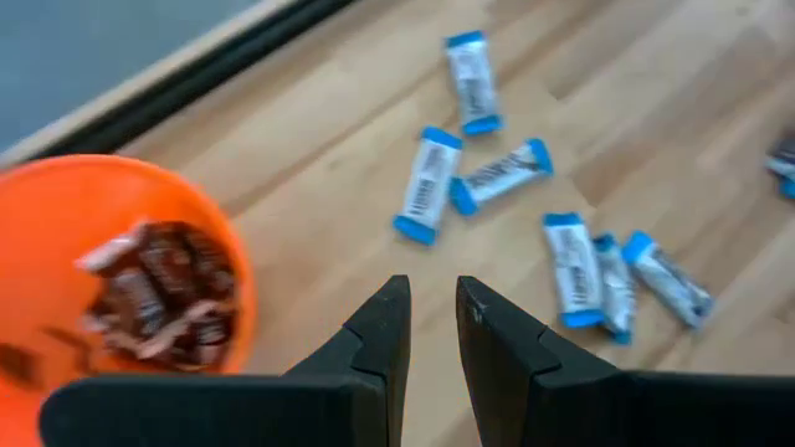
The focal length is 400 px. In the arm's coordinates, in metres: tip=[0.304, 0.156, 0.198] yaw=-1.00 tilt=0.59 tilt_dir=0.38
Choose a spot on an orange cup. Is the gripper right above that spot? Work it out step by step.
Orange cup: pixel (113, 292)
Spot straight below the gripper: (379, 313)
Error right in the image ~ -0.176 m
Error up in the image ~ 0.012 m
Image right, in the arm's axes = (cos(yaw), sin(yaw)) = (cos(-1.00), sin(-1.00)) = (0.540, -0.841)
Image up, in the arm's axes = (-sin(yaw), cos(yaw)) = (0.841, 0.540)
Move = error right * image right + error up * image up = -0.176 * (0.540, -0.841) + 0.012 * (0.841, 0.540) = (-0.085, 0.154) m
New position = tip + move = (0.304, 0.156) + (-0.085, 0.154) = (0.219, 0.310) m
Distance to move = sqrt((-0.085)**2 + 0.154**2) = 0.176 m
Lined up (within 0.02 m)? 0.176 >= 0.02, so no
